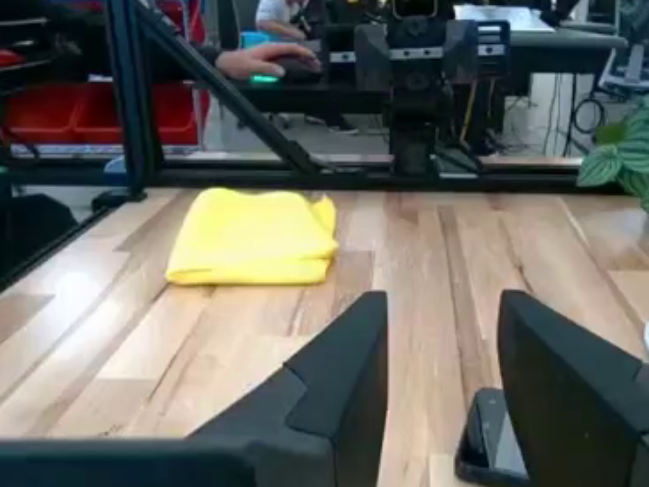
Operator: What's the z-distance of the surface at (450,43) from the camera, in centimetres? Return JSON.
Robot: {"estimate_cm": 52.8}
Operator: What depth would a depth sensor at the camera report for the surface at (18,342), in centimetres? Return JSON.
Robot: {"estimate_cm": 46.2}
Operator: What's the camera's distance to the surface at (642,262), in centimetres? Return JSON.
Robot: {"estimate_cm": 53.3}
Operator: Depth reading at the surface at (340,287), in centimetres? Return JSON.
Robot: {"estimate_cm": 51.8}
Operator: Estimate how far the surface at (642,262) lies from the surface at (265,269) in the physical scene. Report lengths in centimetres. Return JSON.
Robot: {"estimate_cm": 36.5}
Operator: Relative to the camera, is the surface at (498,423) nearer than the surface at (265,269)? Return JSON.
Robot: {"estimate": true}
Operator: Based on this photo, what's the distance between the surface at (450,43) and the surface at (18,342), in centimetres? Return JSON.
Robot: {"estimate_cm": 44.2}
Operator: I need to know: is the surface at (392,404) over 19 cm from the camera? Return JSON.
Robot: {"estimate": true}
